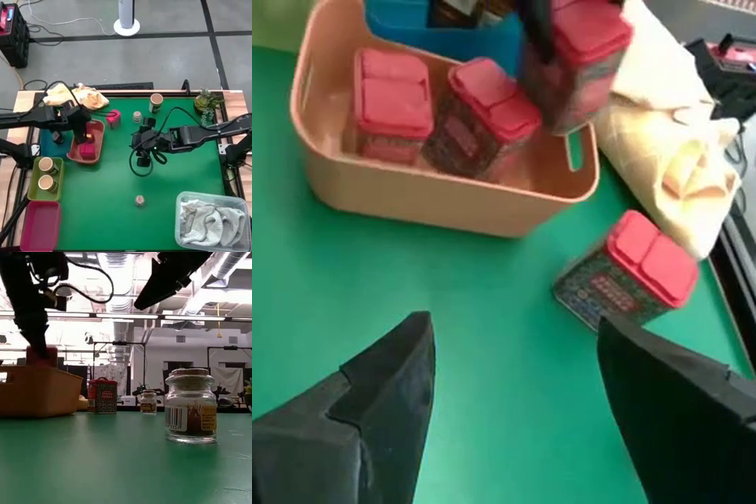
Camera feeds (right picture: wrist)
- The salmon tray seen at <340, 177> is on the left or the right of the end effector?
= left
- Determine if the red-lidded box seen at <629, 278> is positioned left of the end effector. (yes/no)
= No.
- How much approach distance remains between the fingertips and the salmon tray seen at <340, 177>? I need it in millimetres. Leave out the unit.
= 176
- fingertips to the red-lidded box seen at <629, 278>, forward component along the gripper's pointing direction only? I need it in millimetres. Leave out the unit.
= 179
